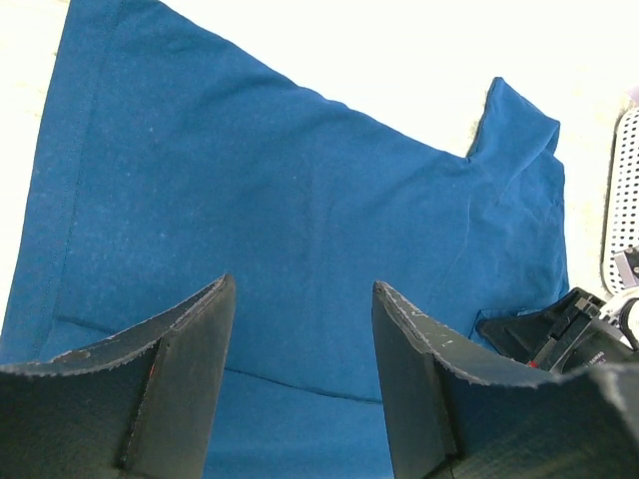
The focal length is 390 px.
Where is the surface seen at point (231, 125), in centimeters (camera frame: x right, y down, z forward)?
(-6.7, -9.0, 29.9)

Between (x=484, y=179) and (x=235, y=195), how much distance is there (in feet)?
0.921

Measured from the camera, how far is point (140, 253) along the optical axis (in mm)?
269

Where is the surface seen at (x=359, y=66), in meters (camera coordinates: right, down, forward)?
(0.039, -0.164, 0.364)

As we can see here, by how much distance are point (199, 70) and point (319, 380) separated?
0.876 feet

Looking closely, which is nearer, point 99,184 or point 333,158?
point 99,184

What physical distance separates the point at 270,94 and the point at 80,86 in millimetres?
133

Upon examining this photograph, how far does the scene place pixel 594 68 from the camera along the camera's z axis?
581mm

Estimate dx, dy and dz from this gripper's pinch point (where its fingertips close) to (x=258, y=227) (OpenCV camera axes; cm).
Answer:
(-4.2, -3.0, 16.3)

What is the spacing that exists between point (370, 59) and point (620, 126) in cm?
49.0

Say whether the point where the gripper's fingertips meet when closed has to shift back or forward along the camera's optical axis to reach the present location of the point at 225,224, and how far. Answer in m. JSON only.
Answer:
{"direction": "forward", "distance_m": 0.149}

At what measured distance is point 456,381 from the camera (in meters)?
0.059

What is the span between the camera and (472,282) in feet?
1.401

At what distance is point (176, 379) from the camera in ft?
0.296

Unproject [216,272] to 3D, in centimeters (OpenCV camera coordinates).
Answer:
(-7.7, 2.3, 29.4)

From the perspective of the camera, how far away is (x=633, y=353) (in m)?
0.322

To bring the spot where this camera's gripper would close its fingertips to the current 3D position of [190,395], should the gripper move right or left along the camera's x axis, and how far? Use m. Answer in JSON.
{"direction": "left", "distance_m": 0.027}

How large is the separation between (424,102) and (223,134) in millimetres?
223

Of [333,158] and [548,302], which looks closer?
[333,158]

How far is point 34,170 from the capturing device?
9.37 inches

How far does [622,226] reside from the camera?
0.579 metres

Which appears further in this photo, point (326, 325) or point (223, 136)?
point (326, 325)

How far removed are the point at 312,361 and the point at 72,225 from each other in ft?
0.686

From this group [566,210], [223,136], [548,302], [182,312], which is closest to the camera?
[182,312]

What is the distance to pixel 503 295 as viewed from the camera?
449mm

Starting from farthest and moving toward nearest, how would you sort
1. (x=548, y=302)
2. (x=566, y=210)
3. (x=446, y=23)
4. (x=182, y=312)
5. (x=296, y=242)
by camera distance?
(x=566, y=210), (x=548, y=302), (x=446, y=23), (x=296, y=242), (x=182, y=312)

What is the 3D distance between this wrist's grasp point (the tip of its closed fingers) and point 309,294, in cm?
18.6
